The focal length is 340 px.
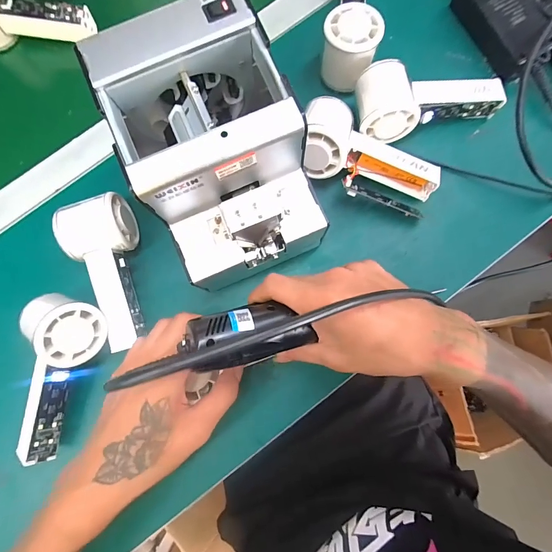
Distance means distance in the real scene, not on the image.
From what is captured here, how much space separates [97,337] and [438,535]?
34.7cm

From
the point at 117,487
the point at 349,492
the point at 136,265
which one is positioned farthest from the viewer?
the point at 349,492

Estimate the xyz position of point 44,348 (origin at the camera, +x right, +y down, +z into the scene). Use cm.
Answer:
(-19.4, 6.1, 28.6)

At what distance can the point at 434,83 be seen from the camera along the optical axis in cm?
34.2

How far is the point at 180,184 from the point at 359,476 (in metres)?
0.398

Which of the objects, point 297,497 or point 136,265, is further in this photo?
point 297,497

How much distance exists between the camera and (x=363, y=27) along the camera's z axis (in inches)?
13.04

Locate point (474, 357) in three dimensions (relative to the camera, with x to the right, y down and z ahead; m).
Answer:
(0.130, 0.053, 0.224)

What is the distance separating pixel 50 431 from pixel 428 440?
1.479ft

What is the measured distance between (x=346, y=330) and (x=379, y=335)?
0.072 feet

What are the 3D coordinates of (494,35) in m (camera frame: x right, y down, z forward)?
(0.233, -0.255, 0.364)

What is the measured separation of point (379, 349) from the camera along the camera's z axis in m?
0.230

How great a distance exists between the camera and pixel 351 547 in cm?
33.1

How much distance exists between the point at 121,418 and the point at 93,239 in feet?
0.602

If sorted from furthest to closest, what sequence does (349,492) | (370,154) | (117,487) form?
(349,492), (370,154), (117,487)

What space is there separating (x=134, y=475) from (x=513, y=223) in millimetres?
409

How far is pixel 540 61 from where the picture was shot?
0.355 meters

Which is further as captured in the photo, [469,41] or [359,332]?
[469,41]

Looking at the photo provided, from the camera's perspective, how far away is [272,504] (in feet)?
1.392

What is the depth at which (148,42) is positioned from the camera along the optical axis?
0.232 metres

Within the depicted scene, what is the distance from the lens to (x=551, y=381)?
24.2 cm

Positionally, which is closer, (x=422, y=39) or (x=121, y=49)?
(x=121, y=49)

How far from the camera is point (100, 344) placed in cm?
32.0
